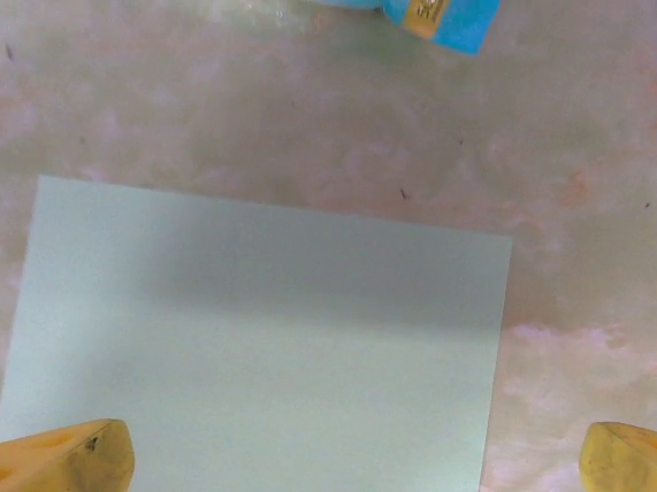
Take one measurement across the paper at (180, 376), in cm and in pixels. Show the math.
Actual span ≈ 19.6 cm
Endpoints: (9, 354), (486, 416)
Span in the image = √((486 - 9)² + (416 - 354)²) = 481 px
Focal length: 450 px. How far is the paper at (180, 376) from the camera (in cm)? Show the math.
Depth = focal length · actual span / span in the image = 450 · 19.6 / 481 = 18.3 cm
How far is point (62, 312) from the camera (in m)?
0.187
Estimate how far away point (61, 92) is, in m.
0.192
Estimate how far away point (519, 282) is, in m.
0.172
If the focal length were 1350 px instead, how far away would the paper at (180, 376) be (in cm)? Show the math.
Depth = focal length · actual span / span in the image = 1350 · 19.6 / 481 = 55.0 cm
